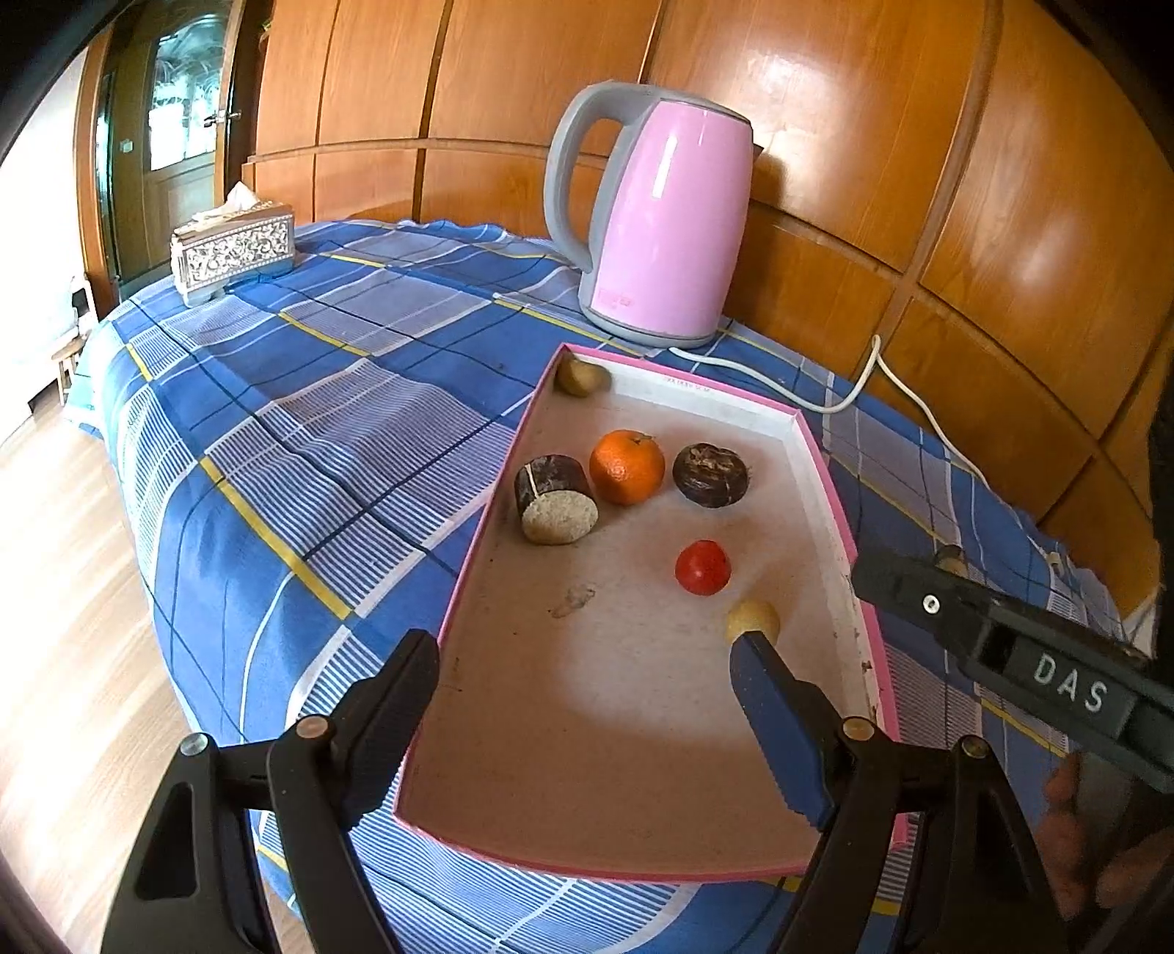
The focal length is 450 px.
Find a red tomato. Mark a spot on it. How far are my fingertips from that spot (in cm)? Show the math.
Where the fingertips would meet: pixel (582, 628), depth ≈ 13.1 cm
Red tomato: pixel (703, 564), depth ≈ 19.4 cm
Forward = object depth − fingertip depth = 19.4 − 13.1 = 6.3 cm
Right of the fingertips ≈ 5.4 cm
Down from the fingertips ≈ -1.1 cm
Total distance = √(forward² + right² + down²) = √(6.3² + 5.4² + (-1.1)²) = 8.4 cm
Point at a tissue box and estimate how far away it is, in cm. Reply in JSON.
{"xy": [266, 233], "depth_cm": 37.5}
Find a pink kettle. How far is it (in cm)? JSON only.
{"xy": [658, 256], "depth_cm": 33.6}
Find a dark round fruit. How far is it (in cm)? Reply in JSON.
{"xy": [711, 475], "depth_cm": 24.0}
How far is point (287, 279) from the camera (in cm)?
41.5
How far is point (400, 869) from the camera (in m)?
0.120
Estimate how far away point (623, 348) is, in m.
0.375
